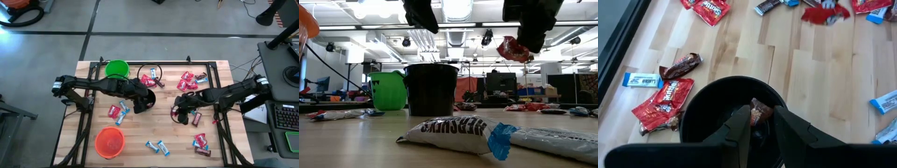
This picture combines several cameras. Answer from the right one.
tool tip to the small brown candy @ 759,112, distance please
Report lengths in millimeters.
~141 mm
